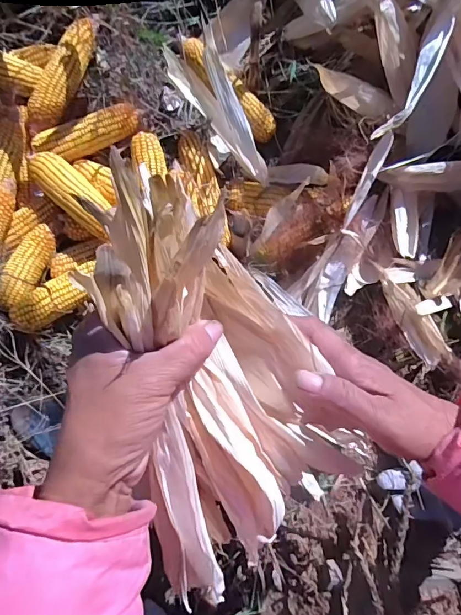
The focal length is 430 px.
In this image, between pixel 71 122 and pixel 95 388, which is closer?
pixel 95 388

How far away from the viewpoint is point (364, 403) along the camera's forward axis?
0.254 meters

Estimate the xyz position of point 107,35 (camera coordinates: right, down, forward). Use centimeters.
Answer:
(-19.0, -42.1, 66.3)

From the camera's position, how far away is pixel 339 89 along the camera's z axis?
59.2 cm

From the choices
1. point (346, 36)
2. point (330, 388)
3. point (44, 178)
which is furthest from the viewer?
point (346, 36)

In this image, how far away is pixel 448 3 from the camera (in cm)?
58.9

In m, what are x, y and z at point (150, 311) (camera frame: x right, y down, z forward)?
(-0.039, 0.002, 0.208)

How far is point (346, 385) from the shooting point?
0.848 feet

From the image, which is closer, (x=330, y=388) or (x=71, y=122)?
(x=330, y=388)

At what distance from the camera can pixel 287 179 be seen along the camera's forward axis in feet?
2.301

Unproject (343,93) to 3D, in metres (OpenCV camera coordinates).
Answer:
(0.157, -0.297, 0.596)

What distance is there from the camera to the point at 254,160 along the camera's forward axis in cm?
67.8

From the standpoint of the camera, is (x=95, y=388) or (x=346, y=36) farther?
(x=346, y=36)

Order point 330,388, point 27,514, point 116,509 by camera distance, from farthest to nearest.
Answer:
point 330,388 → point 116,509 → point 27,514

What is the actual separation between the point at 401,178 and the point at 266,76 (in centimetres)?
30.7

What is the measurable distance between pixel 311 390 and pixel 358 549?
446mm

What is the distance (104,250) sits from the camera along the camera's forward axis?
0.608 ft

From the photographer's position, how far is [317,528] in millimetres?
636

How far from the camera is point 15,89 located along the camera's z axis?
640mm

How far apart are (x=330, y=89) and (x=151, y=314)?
52.5 centimetres

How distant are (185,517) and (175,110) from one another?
654 mm

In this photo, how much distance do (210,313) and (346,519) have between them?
0.517 m

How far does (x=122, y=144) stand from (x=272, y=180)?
242mm
